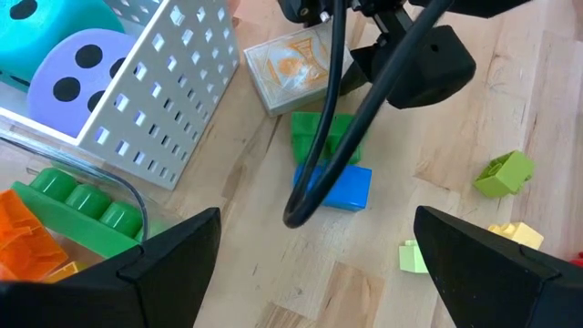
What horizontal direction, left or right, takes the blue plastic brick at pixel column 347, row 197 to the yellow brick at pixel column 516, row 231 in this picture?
right
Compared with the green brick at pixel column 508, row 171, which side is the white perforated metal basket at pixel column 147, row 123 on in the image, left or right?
left
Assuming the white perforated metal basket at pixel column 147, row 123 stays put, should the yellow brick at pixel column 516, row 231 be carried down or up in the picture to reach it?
up
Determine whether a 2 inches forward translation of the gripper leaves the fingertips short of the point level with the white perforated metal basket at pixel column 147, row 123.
yes
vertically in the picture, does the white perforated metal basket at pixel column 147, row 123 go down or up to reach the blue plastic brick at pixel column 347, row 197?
down
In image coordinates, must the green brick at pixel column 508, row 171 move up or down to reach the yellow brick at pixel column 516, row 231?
down
